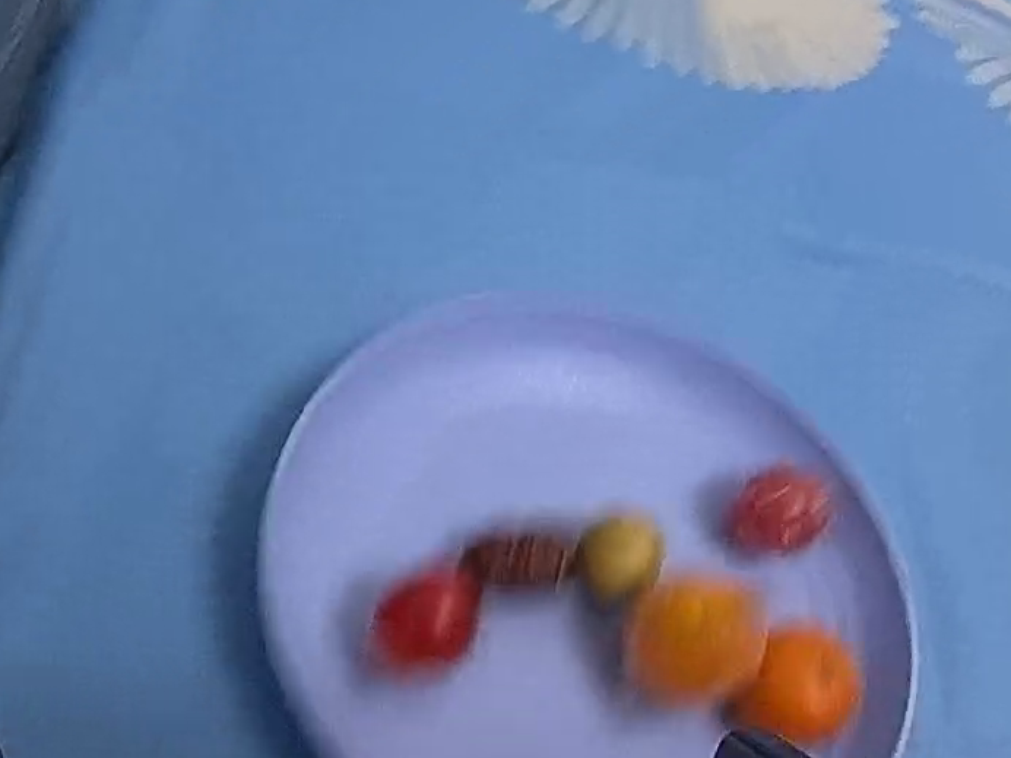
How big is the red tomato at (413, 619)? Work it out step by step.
Real size: about 2.7 cm
Endpoints: (373, 619), (478, 619)
Apparent size = 478 - 373 = 105 px
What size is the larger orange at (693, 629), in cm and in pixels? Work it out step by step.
Real size: about 3.5 cm
Endpoints: (693, 576), (693, 703)
Apparent size = 703 - 576 = 127 px
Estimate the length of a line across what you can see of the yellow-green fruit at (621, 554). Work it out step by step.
Real size: about 2.7 cm
Endpoints: (580, 578), (660, 533)
Apparent size = sqrt((660 - 580)^2 + (578 - 533)^2) = 92 px
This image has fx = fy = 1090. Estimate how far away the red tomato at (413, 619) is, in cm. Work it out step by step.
Depth = focal length * real size / apparent size = 1090 * 2.7 / 105 = 28.0 cm
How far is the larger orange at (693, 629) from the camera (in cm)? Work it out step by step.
Depth = focal length * real size / apparent size = 1090 * 3.5 / 127 = 30.0 cm
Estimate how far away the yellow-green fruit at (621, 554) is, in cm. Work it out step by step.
Depth = focal length * real size / apparent size = 1090 * 2.7 / 92 = 32.0 cm
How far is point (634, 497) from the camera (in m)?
0.333
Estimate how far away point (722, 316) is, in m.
0.399
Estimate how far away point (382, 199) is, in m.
0.402
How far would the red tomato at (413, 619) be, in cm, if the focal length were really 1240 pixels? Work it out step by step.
Depth = focal length * real size / apparent size = 1240 * 2.7 / 105 = 31.9 cm
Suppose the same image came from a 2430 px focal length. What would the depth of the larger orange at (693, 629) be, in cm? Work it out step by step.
Depth = focal length * real size / apparent size = 2430 * 3.5 / 127 = 67.0 cm
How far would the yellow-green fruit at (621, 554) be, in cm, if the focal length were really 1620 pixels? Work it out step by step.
Depth = focal length * real size / apparent size = 1620 * 2.7 / 92 = 47.5 cm
